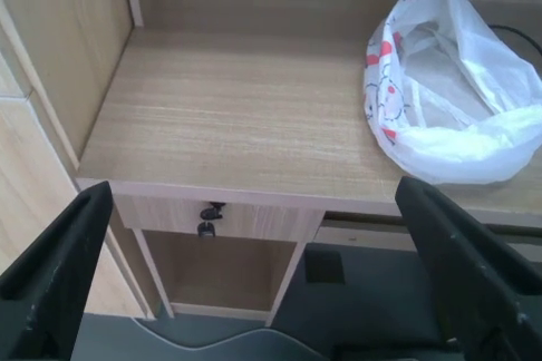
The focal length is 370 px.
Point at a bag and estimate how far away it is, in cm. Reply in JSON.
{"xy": [452, 90], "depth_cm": 53.5}
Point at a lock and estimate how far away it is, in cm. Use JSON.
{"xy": [210, 217], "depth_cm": 48.1}
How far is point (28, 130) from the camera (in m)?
0.395
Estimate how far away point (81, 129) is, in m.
0.464
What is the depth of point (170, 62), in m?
0.565
